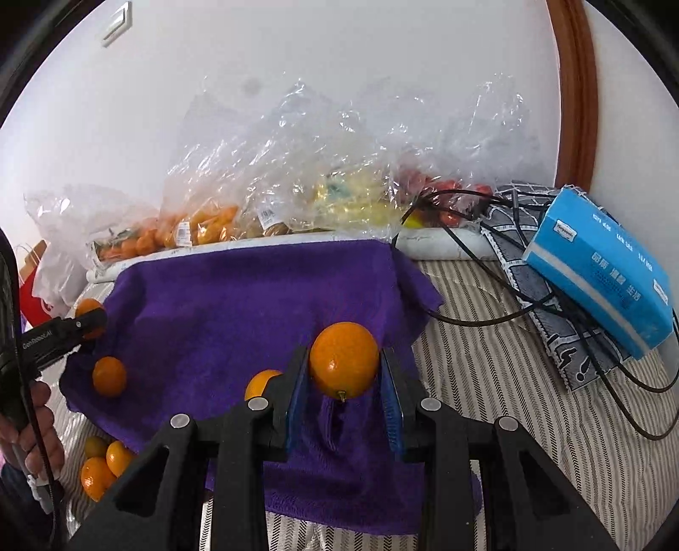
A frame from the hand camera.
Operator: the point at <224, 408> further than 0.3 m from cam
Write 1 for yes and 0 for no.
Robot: 0
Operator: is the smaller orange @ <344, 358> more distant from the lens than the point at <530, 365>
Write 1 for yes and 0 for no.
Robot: 0
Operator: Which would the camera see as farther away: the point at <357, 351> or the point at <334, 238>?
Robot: The point at <334, 238>.
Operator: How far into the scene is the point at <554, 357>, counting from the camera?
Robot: 0.144 m.
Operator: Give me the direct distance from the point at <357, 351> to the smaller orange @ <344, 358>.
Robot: 0.007 m.
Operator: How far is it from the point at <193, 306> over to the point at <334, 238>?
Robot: 0.164 m.
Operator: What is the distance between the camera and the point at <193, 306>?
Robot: 0.243 m.
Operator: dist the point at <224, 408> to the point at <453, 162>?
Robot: 0.330 m.
